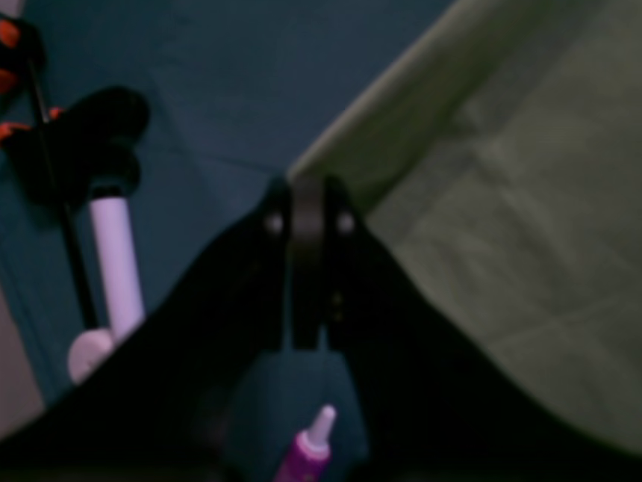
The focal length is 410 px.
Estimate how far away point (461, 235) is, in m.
0.14
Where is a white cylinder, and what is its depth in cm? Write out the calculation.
Position in the image: (109, 208)
Opposite edges: (101, 271), (137, 265)
Apparent size = sqrt((137 - 101)^2 + (271 - 265)^2) = 36 px
Real size: about 1.6 cm
Distance from the camera = focal length * real size / apparent size = 410 * 1.6 / 36 = 18.2 cm
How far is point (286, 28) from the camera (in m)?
0.17
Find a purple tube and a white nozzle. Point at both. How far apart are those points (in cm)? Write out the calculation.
Purple tube: at (301, 468), depth: about 15.2 cm
White nozzle: at (318, 432), depth: about 15.5 cm
Offset in the image plane: about 1.4 cm
Depth offset = 15.5 - 15.2 = 0.3 cm
Total distance = sqrt(offset in the image plane^2 + depth offset^2) = sqrt(1.4^2 + 0.3^2) = 1.4 cm
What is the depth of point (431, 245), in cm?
14.3
